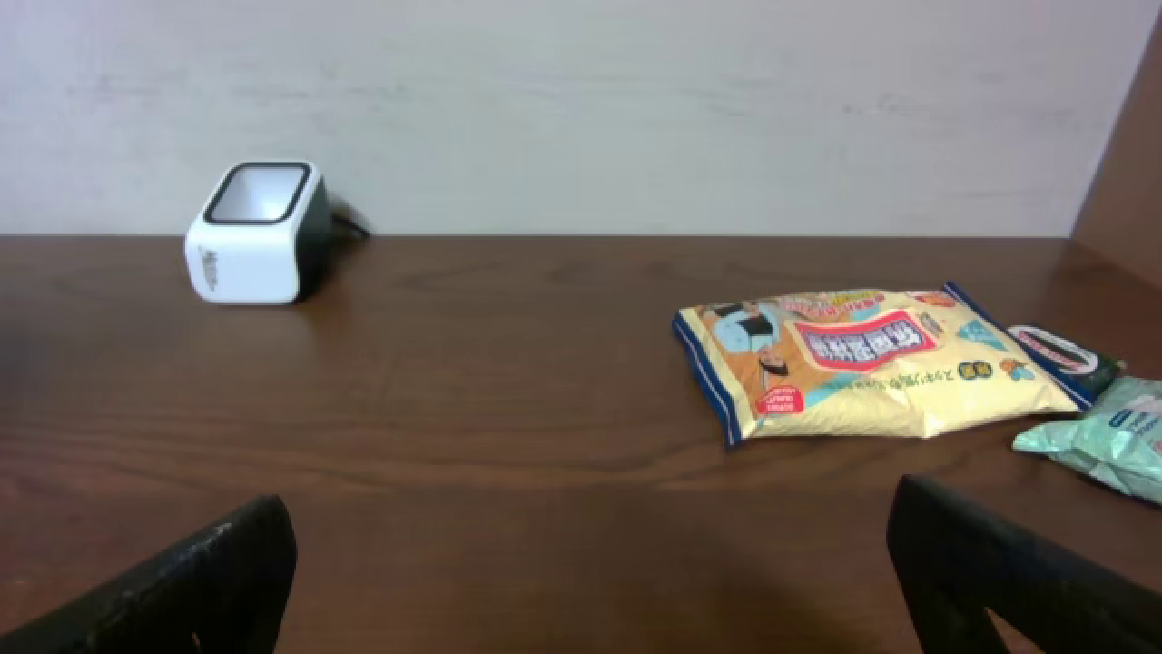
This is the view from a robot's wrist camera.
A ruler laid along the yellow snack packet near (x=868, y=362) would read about 210 millimetres.
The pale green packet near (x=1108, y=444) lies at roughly 318 millimetres from the camera.
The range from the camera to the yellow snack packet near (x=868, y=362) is 367 millimetres.
